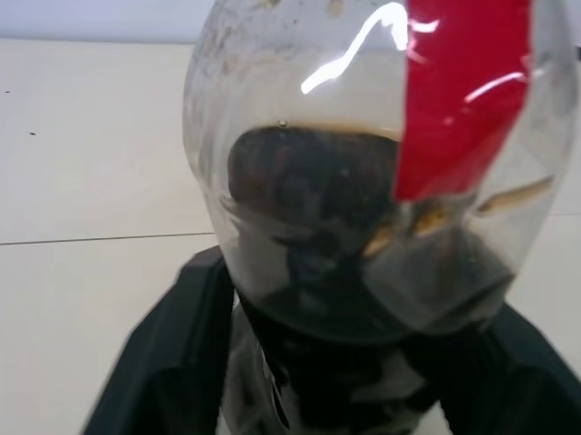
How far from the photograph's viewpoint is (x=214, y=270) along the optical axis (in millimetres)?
76

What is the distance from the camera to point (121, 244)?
18.1 centimetres

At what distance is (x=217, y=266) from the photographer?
0.077 m

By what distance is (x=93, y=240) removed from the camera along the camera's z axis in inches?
7.16

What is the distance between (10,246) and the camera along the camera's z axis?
17.6 cm

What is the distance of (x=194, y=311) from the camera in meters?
0.066

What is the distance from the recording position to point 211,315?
0.225 feet
